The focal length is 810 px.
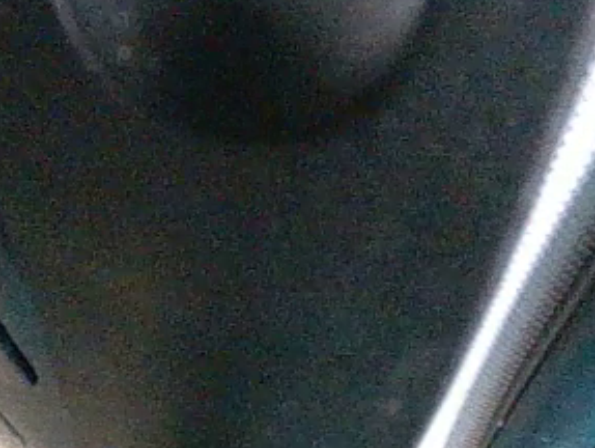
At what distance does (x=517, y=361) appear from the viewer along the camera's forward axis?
0.288 ft

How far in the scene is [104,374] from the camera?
58 millimetres

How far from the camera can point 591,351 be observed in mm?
84

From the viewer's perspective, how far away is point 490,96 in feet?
0.135

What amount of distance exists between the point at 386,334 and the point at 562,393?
0.169ft

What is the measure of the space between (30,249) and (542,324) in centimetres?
5.1

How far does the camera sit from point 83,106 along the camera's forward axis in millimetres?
45

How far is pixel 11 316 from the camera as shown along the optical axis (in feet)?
0.288

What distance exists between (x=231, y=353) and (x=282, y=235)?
0.011m

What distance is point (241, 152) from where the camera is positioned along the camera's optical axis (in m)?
0.043

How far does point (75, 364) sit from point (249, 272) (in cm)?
2.0

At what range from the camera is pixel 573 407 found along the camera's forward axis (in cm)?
9.5

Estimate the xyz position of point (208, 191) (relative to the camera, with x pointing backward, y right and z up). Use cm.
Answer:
(-4.5, -0.5, 0.2)

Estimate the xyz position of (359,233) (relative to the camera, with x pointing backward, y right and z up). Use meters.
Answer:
(-0.045, 0.003, -0.001)

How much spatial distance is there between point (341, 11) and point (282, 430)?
2.9cm

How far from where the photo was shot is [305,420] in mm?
54

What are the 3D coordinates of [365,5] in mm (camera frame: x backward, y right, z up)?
(-41, 3, 11)
